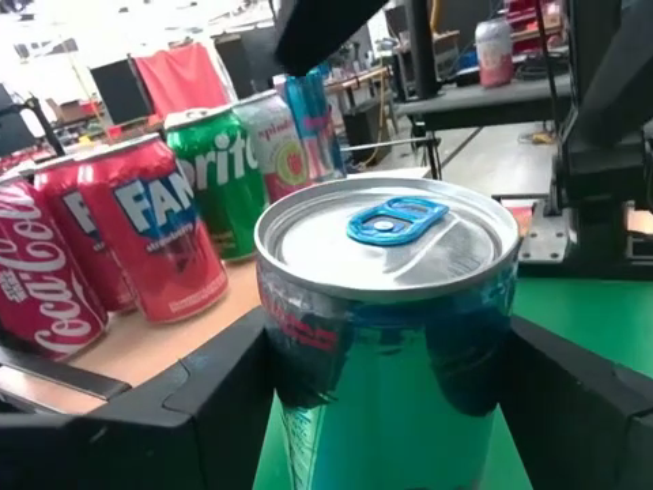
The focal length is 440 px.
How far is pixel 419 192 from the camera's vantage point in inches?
3.90

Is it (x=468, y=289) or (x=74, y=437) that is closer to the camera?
(x=74, y=437)

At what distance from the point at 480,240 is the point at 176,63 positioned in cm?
565.7

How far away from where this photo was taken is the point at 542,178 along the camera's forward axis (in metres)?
2.752

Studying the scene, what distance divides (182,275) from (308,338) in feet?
0.792

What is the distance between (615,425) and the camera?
5.9cm

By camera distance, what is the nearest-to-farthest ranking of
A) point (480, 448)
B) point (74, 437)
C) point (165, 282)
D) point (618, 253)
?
point (74, 437)
point (480, 448)
point (165, 282)
point (618, 253)

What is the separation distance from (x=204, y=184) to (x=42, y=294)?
13.1cm

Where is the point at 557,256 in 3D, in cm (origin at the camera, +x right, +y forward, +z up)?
(26.3, 49.1, -1.3)

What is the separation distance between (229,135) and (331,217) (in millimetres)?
275

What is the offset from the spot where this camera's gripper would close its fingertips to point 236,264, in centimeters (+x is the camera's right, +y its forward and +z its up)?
(-9.1, 26.9, 0.3)

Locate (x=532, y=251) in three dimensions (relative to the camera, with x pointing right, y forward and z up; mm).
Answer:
(245, 513, -7)

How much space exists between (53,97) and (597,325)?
5768mm

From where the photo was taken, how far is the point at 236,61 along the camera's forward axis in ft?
15.206

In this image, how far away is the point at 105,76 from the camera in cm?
441.4

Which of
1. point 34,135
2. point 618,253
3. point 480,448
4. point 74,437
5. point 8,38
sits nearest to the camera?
point 74,437

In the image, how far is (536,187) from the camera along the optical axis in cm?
266.1

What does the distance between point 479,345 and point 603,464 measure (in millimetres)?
24

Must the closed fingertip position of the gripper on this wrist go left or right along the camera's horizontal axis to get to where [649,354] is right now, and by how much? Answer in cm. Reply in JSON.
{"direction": "right", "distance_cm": 25.5}

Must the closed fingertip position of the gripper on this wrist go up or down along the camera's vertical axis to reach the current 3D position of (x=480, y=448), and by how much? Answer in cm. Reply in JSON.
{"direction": "down", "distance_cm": 2.1}

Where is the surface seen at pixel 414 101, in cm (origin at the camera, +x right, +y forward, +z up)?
(19.8, 98.5, 32.2)

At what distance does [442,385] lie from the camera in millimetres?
72

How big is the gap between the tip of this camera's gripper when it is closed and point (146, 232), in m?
0.213

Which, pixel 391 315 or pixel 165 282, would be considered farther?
pixel 165 282

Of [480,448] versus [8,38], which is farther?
[8,38]

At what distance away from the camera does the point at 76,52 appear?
4.890 metres

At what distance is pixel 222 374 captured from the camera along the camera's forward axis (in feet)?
0.230
